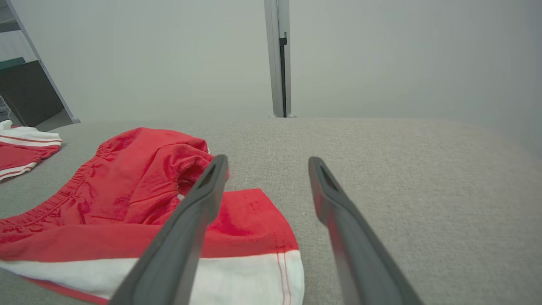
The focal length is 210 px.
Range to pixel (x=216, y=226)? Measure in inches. It's roughly 6.9 in from the lens.
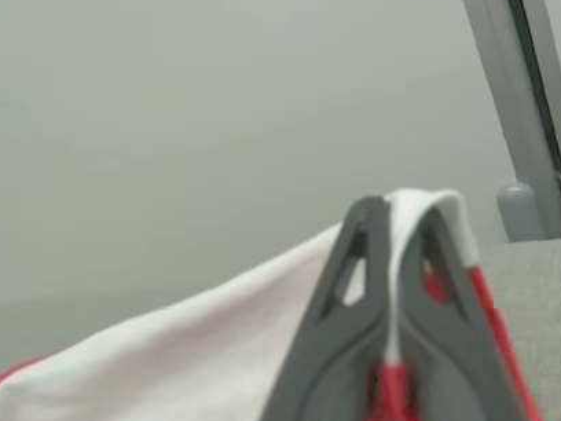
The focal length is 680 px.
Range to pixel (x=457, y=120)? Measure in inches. It's roughly 23.4 in from the lens.
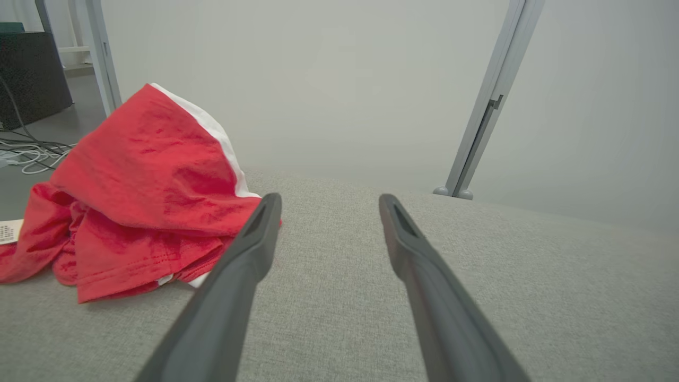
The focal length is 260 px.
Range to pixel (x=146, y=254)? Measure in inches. It's roughly 7.8 in from the lens.
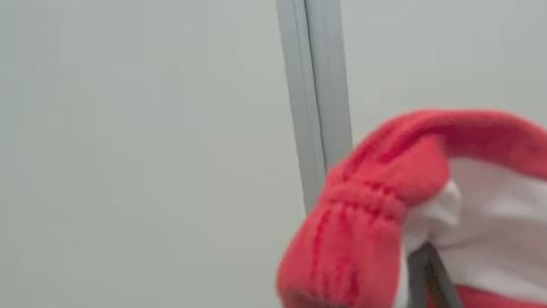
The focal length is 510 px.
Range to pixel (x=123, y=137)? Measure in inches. It's roughly 19.5 in from the lens.
